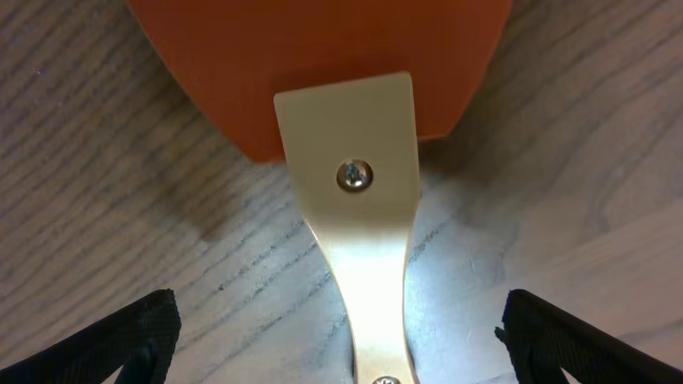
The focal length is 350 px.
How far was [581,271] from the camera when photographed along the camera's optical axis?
4.72 inches

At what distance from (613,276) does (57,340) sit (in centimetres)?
20.3

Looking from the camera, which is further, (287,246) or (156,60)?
(287,246)

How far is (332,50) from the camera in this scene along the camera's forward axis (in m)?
0.079

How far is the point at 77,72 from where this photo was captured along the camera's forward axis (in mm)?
96

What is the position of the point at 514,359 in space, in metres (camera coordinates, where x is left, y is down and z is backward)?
(-0.045, 0.044, -0.091)

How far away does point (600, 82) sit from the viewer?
0.322ft

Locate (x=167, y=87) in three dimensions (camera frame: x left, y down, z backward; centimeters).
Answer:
(4.9, -3.0, -9.8)

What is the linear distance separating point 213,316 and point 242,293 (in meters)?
0.016

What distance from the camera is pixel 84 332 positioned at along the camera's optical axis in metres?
0.068

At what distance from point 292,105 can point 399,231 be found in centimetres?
4.3

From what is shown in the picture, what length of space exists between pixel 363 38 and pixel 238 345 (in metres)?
0.115

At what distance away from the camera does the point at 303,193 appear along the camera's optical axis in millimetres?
90

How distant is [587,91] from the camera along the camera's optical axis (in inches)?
3.89

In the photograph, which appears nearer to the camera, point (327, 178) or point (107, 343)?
point (107, 343)

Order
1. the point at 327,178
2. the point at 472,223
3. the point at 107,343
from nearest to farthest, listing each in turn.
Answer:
the point at 107,343, the point at 327,178, the point at 472,223

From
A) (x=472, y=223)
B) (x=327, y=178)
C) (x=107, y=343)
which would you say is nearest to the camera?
(x=107, y=343)

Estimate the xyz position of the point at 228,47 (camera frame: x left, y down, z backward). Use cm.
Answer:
(2.6, -3.3, -7.9)

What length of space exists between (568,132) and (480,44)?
4.5 cm

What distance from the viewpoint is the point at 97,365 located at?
65 mm

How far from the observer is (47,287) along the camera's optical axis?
4.76 inches

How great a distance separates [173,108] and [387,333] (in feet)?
0.305

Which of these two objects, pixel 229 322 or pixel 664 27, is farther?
pixel 229 322
